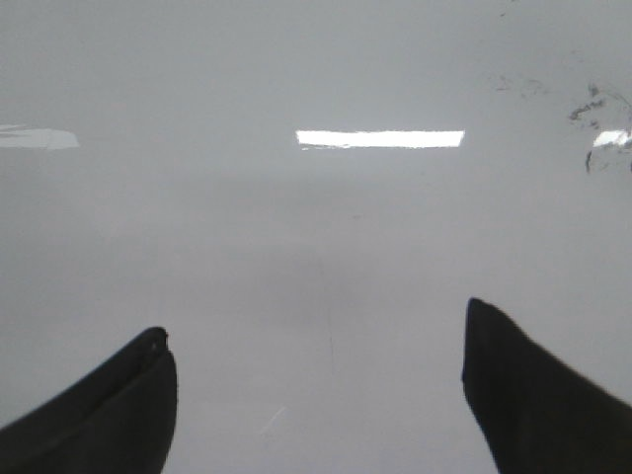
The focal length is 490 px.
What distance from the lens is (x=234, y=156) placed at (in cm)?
34.6

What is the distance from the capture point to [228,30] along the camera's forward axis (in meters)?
0.33

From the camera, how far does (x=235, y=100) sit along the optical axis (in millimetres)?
341

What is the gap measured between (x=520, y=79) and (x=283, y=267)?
8.12 inches

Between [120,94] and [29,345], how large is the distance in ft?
0.67

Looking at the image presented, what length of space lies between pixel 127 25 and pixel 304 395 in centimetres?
29.3

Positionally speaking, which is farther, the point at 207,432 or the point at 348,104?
the point at 207,432

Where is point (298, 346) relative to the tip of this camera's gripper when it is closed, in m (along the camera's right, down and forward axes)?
(-0.013, 0.057, 0.244)

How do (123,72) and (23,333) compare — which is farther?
(23,333)

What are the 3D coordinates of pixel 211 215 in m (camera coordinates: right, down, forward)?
(-0.073, -0.007, 0.353)

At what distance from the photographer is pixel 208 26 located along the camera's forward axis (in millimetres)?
335

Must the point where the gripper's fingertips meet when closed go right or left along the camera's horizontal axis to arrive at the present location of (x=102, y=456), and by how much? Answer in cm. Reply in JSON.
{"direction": "left", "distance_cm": 3.7}

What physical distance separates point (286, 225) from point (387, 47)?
0.14 meters

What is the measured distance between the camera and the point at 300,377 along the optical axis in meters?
0.36

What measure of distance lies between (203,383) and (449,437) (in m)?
0.19

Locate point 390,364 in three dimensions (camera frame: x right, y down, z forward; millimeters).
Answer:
(57, 102, 358)

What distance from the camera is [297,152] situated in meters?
0.34

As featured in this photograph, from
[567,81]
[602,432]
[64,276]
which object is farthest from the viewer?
[64,276]

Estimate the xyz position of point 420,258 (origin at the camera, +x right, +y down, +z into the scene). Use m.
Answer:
(0.077, 0.023, 0.347)

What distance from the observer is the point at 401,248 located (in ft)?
1.14

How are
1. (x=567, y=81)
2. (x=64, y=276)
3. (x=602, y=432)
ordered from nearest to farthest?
(x=602, y=432) → (x=567, y=81) → (x=64, y=276)

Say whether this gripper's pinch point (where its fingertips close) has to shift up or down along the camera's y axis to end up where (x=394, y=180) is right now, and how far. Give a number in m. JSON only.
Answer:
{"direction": "up", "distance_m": 0.064}

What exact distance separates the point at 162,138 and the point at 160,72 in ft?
0.15

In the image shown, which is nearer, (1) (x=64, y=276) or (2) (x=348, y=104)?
(2) (x=348, y=104)

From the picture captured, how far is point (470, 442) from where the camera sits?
36.3cm

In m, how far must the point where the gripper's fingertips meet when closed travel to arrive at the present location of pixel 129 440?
0.05

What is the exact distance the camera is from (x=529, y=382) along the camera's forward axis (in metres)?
0.09
